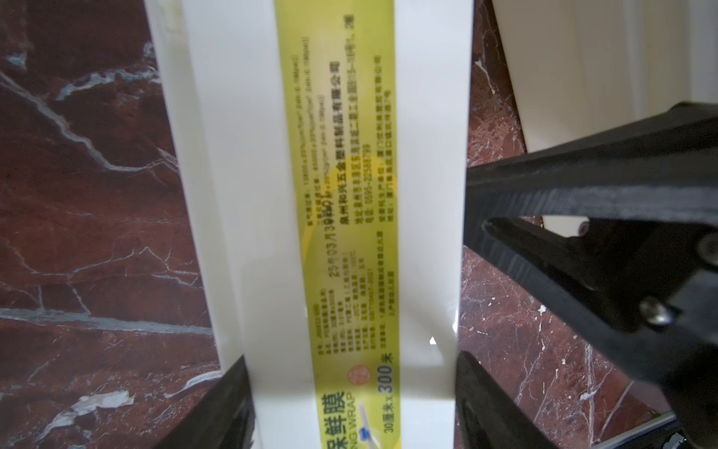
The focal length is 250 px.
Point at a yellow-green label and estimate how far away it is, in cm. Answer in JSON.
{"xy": [337, 34], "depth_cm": 6.4}
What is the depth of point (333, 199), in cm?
7.2
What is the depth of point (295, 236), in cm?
7.3
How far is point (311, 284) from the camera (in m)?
0.077
